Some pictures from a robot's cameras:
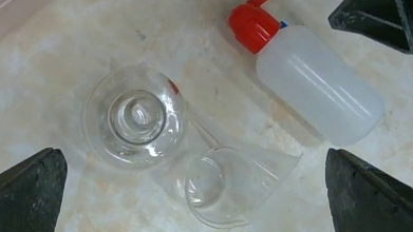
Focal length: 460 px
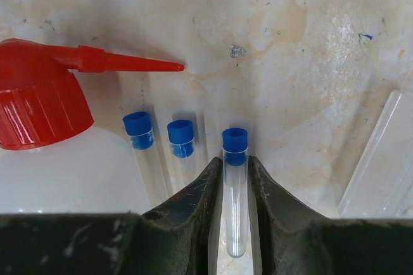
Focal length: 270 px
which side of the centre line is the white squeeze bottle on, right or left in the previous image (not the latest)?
right
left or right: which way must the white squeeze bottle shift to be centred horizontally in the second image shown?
right
